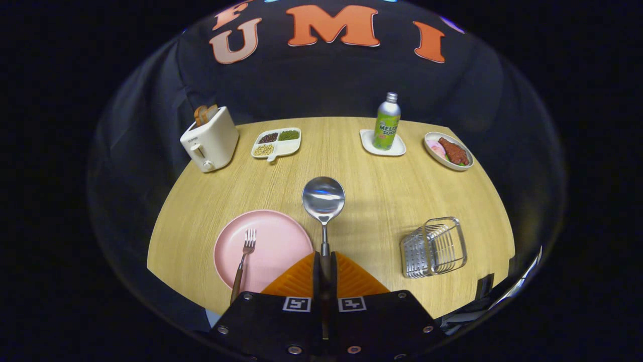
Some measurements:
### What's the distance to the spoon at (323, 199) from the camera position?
15.5 cm

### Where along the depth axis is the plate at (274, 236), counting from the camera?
30.0 cm

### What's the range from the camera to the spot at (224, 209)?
35.2 cm

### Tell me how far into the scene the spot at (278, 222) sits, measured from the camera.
31.6 cm

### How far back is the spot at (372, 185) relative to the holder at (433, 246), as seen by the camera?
12.5 cm

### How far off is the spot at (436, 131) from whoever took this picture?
53.1 cm

